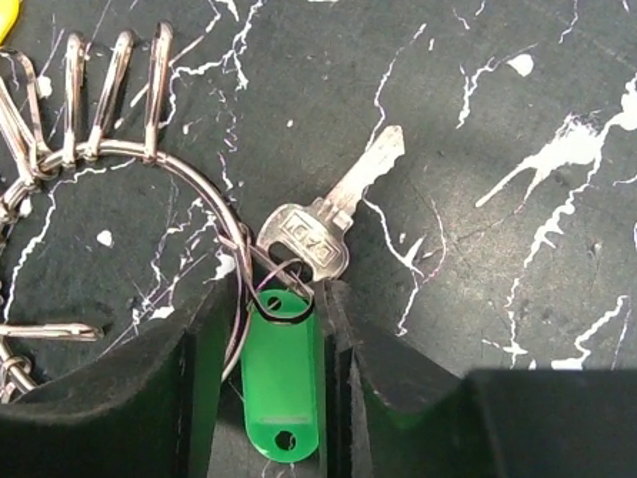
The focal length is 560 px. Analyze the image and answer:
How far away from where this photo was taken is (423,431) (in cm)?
4.6

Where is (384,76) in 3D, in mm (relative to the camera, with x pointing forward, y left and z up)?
(152, -18, 44)

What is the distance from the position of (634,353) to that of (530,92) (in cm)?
7.4

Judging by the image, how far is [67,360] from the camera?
0.542 feet

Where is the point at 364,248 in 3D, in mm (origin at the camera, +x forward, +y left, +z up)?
(155, -13, -3)

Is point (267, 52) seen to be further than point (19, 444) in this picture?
Yes

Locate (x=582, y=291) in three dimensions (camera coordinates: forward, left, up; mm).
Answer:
(151, -70, -14)

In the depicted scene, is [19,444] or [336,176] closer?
[19,444]

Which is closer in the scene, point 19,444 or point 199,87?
point 19,444

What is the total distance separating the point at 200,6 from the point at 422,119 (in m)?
0.07

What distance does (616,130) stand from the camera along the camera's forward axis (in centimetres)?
14.7

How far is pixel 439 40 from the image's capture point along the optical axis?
0.15 m

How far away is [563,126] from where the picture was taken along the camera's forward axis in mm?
149

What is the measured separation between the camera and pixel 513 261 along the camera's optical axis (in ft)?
0.50

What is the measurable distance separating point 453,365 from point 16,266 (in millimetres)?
131

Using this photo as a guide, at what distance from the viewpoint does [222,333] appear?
0.459 feet

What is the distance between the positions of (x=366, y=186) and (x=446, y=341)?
0.156 feet

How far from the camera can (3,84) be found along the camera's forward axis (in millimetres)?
153

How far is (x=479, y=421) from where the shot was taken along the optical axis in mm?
37

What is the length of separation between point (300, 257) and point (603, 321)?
8.2 cm

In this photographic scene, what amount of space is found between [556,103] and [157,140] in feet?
0.36
